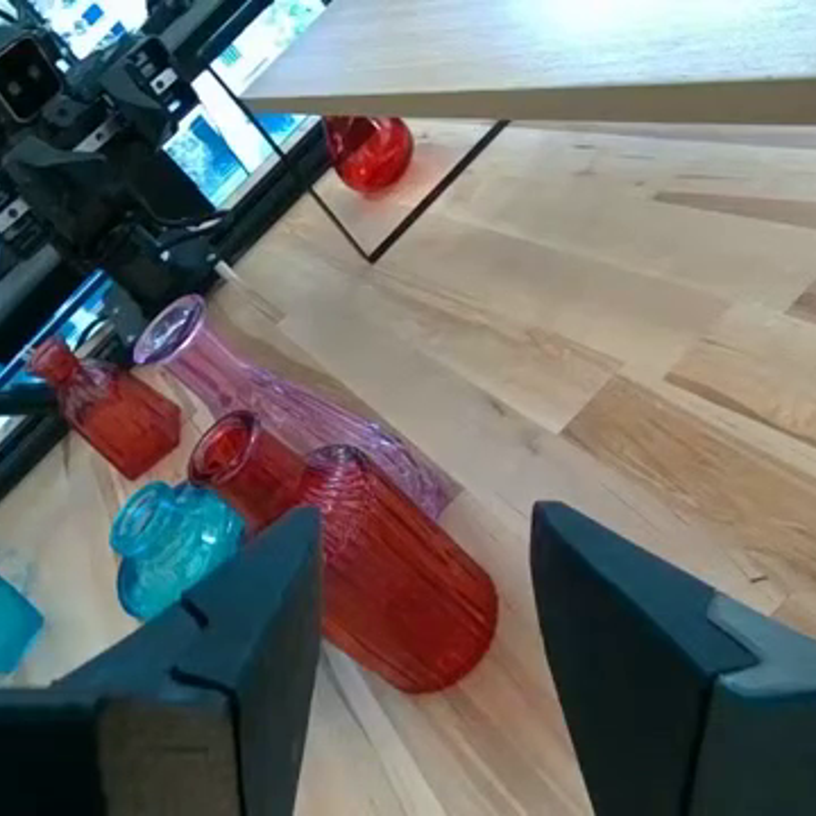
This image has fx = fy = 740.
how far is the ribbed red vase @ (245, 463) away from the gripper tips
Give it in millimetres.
approx. 139 mm
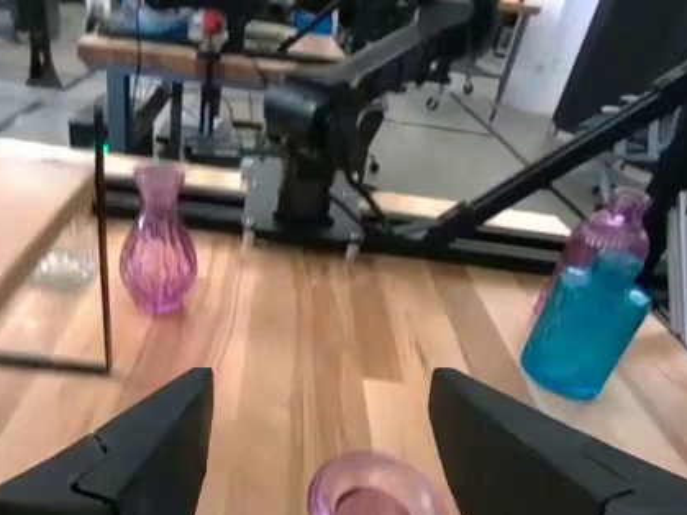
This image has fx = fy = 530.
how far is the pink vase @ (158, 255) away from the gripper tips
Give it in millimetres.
approx. 318 mm
